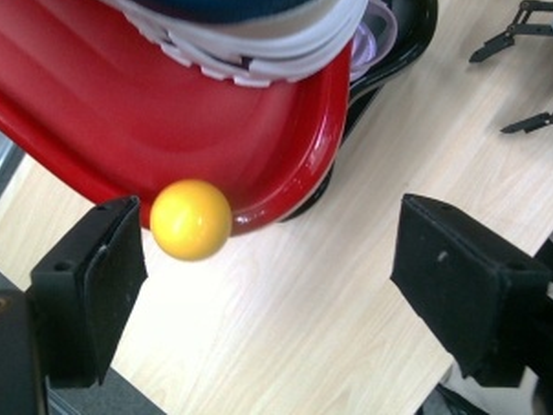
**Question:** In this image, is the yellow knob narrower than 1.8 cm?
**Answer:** no

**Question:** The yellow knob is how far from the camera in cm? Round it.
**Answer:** about 14 cm

